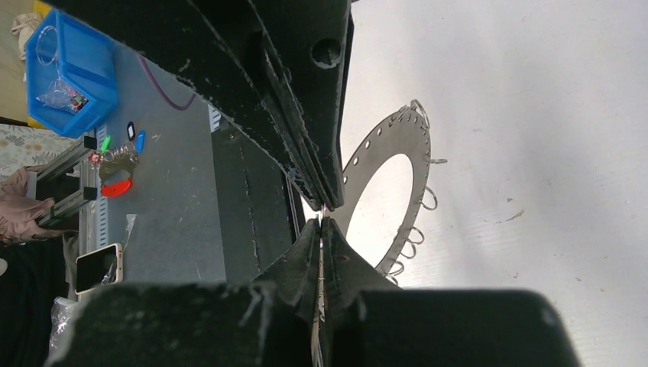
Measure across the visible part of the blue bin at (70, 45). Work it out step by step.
Actual size ≈ 19.2 cm
Edges: (27, 75), (114, 72)
Apparent size = √((114 − 27)² + (75 − 72)²) = 87 px
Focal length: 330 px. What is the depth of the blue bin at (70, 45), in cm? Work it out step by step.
Depth = focal length × actual size ÷ apparent size = 330 × 19.2 ÷ 87 = 72.8 cm
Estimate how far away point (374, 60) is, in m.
0.42
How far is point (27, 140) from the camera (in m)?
2.04
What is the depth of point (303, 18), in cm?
7.3
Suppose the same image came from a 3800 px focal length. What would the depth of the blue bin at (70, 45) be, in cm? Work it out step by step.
Depth = focal length × actual size ÷ apparent size = 3800 × 19.2 ÷ 87 = 838.6 cm
